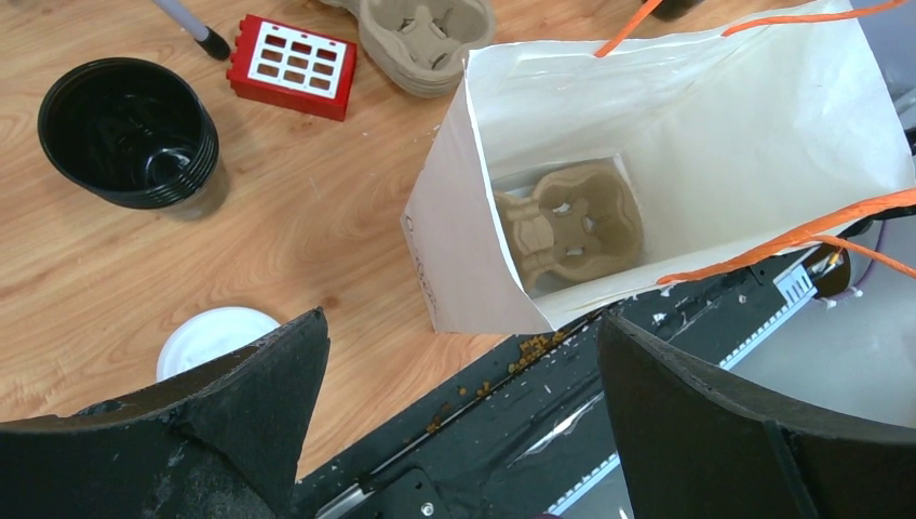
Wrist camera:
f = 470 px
Give the lateral move that would center the gripper on the bag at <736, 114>. (in centimeters) Digits only. Count right as positive.

+17.8

Tell me the sideways distance I'd have to cover to line up with the white lid. (in centimeters) Digits only. Use signs: + is right.

-19.2

How far does the hand have to reach forward to get level with the bag? (in centimeters) Digits only.

18.8

Does the end effector need a leftward or rightward shift to align with the black cup at <129, 137>?

left

How far does the hand need to go straight ahead to be even with the black cup at <129, 137>? (in centimeters) Digits only.

20.2

Along the tool's pointing axis, how far past the tip is the white lid? (in centimeters) Digits only.

10.8

